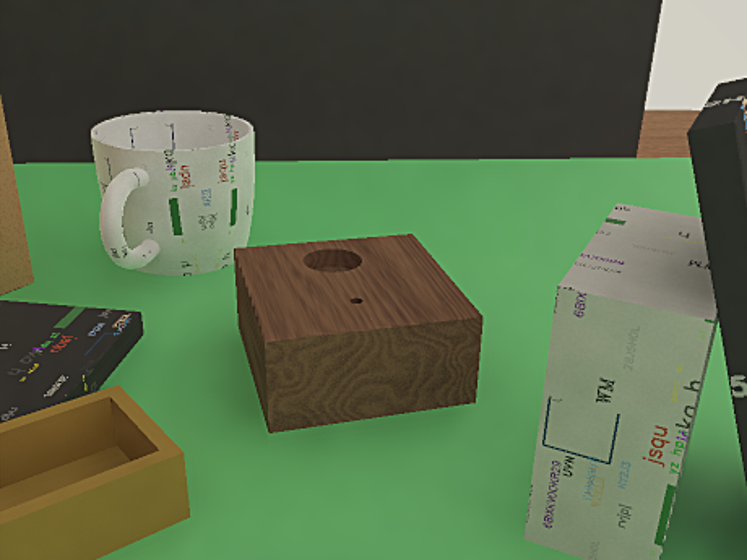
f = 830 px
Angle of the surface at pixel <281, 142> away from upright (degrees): 0°
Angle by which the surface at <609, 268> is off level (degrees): 0°
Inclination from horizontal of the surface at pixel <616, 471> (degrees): 90°
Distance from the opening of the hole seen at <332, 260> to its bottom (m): 0.009 meters
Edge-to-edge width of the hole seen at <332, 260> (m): 0.027 meters
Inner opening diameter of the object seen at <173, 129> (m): 0.081 meters
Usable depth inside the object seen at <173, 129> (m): 0.063 meters
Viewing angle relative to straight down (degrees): 65°
